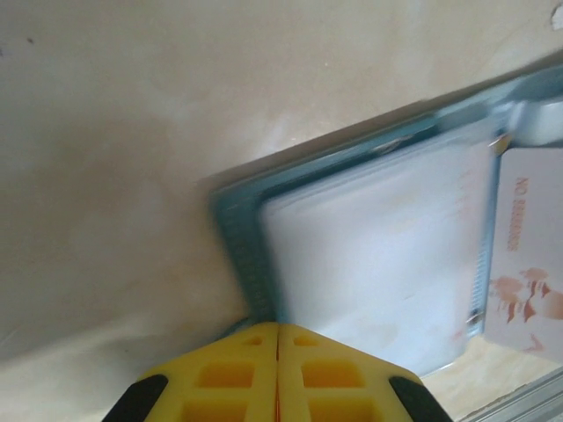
[request] Looking at this photo, what's the depth of the spot at pixel [438, 25]? A rough figure will do.
[reply] 7 cm
[request] depth from camera for the spot at pixel [307, 136]
A rough figure will do.
[reply] 8 cm
[request] Looking at this photo, what's the depth of the pale credit card located at [528, 255]? A rough figure will do.
[reply] 11 cm
[request] Is the spot at pixel [347, 313] at less than 18 cm from the camera? Answer yes or no.
[reply] yes
